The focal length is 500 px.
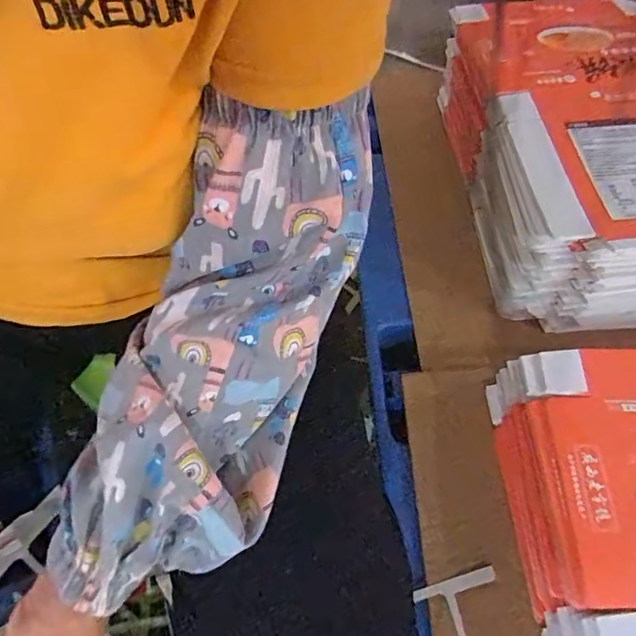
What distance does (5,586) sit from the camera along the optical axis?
50.4 cm

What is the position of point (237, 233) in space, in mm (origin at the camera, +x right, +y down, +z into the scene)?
(-37, -41, 241)

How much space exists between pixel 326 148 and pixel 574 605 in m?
0.412

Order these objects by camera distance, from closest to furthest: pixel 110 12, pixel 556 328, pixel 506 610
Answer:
pixel 110 12, pixel 506 610, pixel 556 328

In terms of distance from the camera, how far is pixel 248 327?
0.894 feet

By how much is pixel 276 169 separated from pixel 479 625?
0.444 meters

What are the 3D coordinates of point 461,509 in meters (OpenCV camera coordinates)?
(0.149, 0.194, 0.522)

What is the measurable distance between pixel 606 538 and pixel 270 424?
30.6 cm

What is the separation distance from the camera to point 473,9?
0.670 meters

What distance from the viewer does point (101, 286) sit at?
335 mm

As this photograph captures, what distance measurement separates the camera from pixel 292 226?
241 mm

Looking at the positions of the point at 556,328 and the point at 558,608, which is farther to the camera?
the point at 556,328

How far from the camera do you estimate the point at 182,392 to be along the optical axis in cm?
29.2

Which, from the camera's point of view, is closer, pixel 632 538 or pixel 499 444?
pixel 632 538

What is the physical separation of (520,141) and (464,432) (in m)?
0.334

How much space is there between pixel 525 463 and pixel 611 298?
0.658 feet

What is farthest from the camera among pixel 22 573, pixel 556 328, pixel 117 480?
pixel 556 328

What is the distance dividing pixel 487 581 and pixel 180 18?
1.620 ft

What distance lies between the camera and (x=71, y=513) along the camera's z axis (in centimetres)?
30.4

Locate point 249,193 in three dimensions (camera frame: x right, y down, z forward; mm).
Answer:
(-30, -57, 228)

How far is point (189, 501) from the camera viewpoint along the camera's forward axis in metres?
0.273

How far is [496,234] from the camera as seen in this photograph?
23.39 inches

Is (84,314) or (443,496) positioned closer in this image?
(84,314)
